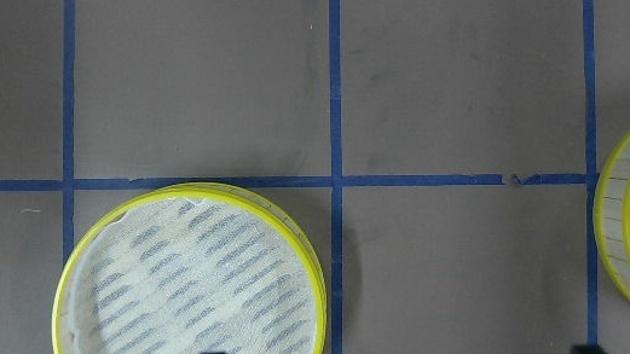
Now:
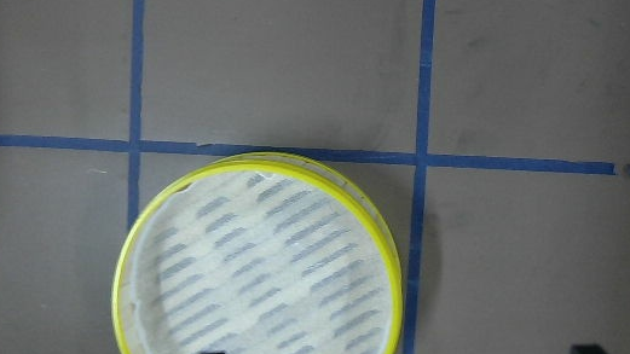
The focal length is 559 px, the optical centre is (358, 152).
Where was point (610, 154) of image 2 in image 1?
[497, 166]
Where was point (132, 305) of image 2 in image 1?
[71, 334]
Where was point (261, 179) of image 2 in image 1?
[192, 206]
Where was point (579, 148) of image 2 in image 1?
[472, 162]
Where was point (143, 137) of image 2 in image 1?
[76, 175]
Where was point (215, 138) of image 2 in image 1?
[147, 173]
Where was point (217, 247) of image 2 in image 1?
[152, 273]
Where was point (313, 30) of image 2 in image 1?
[234, 71]
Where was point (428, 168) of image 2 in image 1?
[344, 188]
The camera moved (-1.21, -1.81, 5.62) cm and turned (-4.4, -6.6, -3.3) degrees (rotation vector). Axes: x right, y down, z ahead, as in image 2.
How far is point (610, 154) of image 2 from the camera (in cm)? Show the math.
In image 1: (497, 166)
Lens distortion: small
Corrected for the turn = (497, 166) rotated by (4.4, 6.6, 3.3) degrees = (568, 133)
Shift in x = 568 - 610 = -42 px
Pixels from centre = 568 - 358 = 210 px
Depth = (focal length · move right - pixels from centre · move ahead) / shift = (559 · (-1.21) - 210 · 5.62) / (-42) = (-676.39 - 1180.2) / (-42) = -1856.59 / (-42) = 44.2 cm
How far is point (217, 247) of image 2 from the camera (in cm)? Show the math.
In image 1: (152, 273)
Lens distortion: small
Corrected for the turn = (152, 273) rotated by (4.4, 6.6, 3.3) degrees = (219, 216)
Shift in y = 216 - 247 = -31 px
Pixels from centre = 216 - 152 = 64 px
Depth = (focal length · move down - pixels from centre · move ahead) / shift = (559 · (-1.81) - 64 · 5.62) / (-31) = (-1011.79 - 359.68) / (-31) = -1371.47 / (-31) = 44.2 cm
